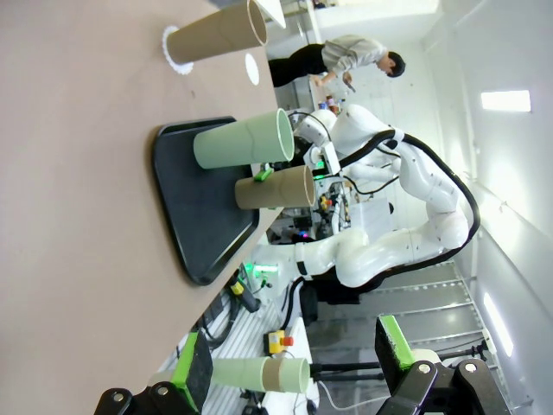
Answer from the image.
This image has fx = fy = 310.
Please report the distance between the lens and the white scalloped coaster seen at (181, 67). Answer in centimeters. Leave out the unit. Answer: 50.4
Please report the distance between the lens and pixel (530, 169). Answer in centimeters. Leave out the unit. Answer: 220.5
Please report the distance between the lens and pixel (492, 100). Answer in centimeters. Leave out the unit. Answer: 262.6
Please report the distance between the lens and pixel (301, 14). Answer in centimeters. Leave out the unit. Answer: 332.0
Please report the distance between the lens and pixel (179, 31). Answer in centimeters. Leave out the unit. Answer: 45.4
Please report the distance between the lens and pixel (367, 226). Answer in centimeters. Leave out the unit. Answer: 251.1
